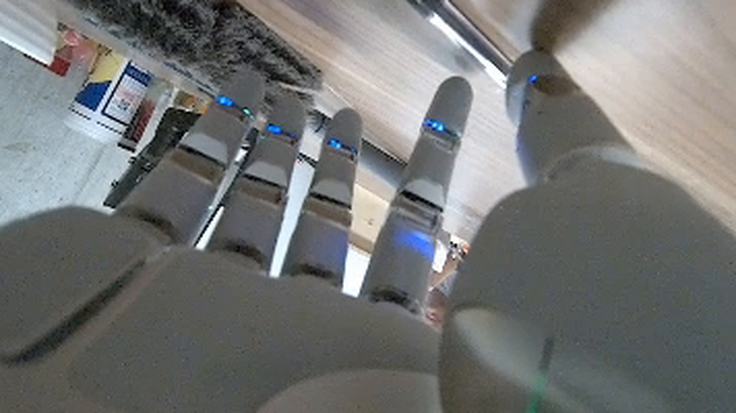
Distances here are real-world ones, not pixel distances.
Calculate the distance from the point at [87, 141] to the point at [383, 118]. 147.8 cm.
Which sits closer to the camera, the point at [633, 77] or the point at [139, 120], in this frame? The point at [633, 77].
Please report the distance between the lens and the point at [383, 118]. 30.1 cm.
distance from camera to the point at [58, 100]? 121.7 cm.
